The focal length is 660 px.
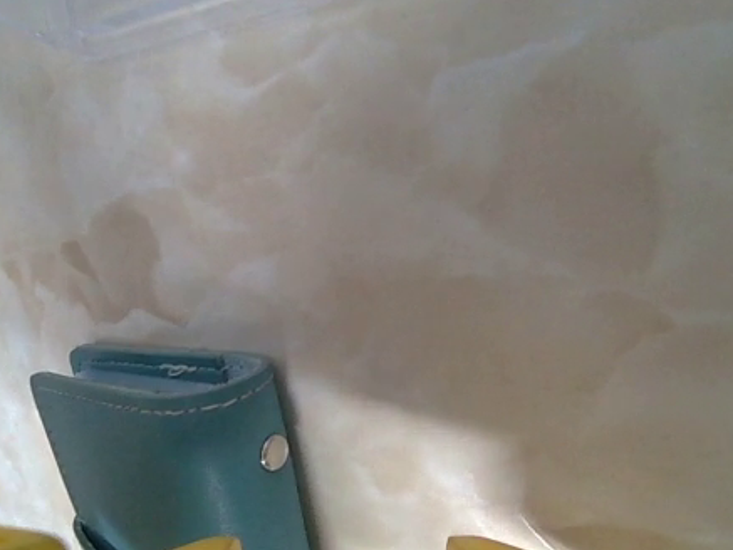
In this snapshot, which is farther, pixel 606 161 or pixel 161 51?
pixel 161 51

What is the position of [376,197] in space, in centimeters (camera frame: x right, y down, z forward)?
(0.1, -1.2, 10.0)

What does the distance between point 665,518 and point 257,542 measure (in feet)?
0.219

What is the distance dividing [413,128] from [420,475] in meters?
0.056

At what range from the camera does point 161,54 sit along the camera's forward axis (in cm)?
12.0

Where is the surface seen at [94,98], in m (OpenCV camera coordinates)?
(-0.056, -0.036, 0.136)

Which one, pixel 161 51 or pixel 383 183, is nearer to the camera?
pixel 383 183

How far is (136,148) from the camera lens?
13.2cm

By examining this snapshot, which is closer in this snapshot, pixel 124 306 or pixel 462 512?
pixel 462 512

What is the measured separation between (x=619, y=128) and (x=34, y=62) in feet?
0.419

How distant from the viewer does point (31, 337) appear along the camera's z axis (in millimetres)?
184

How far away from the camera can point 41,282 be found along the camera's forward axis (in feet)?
0.565

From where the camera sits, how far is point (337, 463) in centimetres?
12.0

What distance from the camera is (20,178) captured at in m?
0.164

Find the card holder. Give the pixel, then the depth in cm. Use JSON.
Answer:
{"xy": [181, 480], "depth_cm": 11.0}

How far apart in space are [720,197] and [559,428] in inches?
1.44

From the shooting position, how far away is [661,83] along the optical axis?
7.4 centimetres

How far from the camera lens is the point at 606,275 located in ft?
0.270
